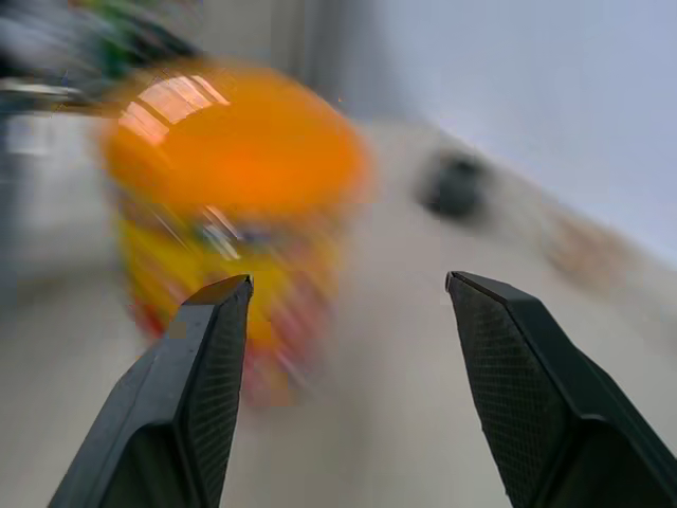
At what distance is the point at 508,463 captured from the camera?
0.072 meters

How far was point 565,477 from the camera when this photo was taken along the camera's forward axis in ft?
0.198

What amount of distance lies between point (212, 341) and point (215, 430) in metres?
0.016

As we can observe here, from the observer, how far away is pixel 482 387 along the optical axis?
8.4 centimetres

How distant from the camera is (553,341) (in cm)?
6.7

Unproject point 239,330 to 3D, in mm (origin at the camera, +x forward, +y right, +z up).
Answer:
(91, -20, -17)

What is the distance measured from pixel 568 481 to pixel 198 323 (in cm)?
6.3

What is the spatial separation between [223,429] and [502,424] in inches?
1.99

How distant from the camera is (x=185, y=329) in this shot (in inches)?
2.82

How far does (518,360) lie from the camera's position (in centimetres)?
6.9

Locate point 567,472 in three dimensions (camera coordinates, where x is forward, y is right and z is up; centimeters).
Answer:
(6.0, 3.5, -3.3)

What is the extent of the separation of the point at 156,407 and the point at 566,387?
59 millimetres

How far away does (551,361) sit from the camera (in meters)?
0.063

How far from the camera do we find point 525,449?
0.218 feet

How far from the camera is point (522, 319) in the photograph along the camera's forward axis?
7.1 centimetres

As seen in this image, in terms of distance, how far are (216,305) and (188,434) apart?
2.4 centimetres

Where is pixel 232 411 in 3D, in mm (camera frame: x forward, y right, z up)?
(82, -20, -32)
